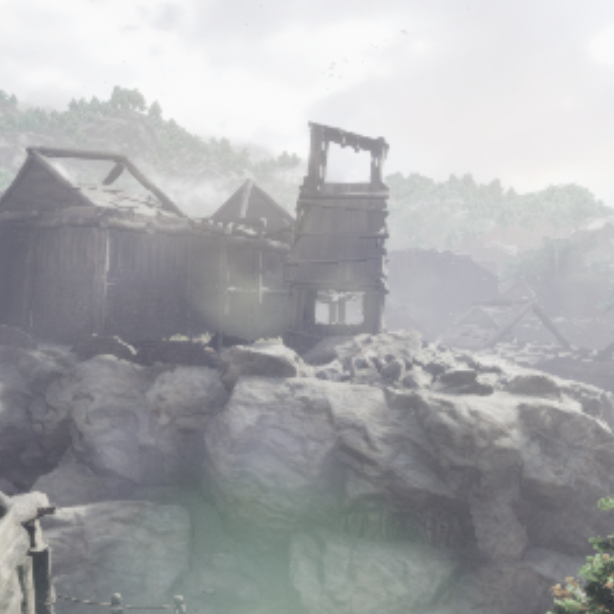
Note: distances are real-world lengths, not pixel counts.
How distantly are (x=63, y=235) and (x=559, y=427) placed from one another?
22.2 m

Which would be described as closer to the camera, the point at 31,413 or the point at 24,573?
the point at 24,573

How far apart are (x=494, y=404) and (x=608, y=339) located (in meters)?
55.7

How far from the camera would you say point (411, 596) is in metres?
16.1

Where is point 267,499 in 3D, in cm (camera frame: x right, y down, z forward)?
(-103, 499, 1864)

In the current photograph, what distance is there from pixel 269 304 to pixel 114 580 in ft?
75.9

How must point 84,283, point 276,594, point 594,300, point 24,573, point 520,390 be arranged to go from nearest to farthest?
point 24,573, point 276,594, point 520,390, point 84,283, point 594,300

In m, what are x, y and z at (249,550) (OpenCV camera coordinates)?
(-1.55, 6.48, 19.04)

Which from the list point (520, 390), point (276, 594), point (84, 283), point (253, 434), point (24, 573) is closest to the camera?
point (24, 573)

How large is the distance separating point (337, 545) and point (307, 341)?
12.9 meters

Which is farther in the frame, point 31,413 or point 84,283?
point 84,283

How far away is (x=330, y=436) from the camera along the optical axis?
18.7 metres

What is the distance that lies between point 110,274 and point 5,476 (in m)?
9.71

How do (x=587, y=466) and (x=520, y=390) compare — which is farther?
(x=520, y=390)

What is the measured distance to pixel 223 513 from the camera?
63.6 ft

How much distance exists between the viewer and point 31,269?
32901mm

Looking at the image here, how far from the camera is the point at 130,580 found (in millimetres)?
17194

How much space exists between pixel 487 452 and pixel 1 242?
26.5 m

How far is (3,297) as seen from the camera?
34.1 m

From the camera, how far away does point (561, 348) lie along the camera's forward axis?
5055 centimetres

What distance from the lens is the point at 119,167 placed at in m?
36.8

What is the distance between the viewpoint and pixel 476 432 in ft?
58.5

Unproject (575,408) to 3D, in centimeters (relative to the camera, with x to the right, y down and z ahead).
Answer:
(684, 271, 1940)
